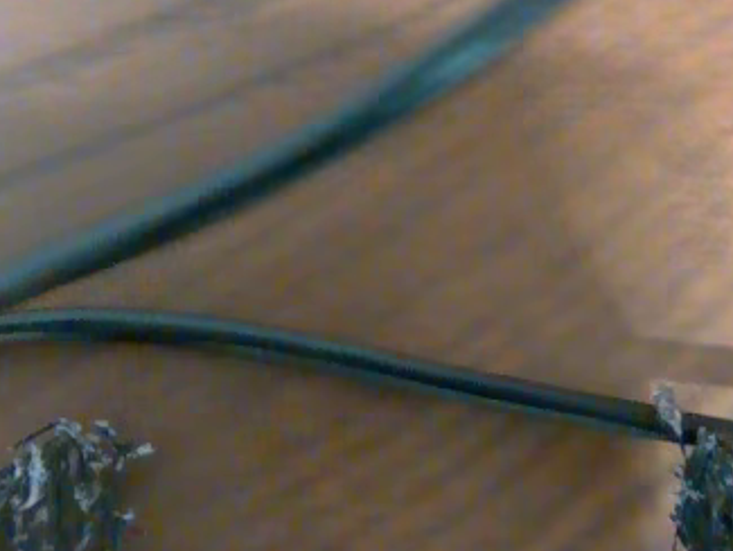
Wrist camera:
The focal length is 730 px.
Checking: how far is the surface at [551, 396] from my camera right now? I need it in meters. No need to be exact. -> 0.11 meters.
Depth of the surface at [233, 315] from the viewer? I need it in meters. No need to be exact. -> 0.11 meters.
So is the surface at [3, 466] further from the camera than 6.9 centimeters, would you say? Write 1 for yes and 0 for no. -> 1
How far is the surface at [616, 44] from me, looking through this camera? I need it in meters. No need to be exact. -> 0.12 meters.
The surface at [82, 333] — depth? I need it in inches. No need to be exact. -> 4 inches.
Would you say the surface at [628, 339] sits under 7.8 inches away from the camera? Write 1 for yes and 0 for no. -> 1
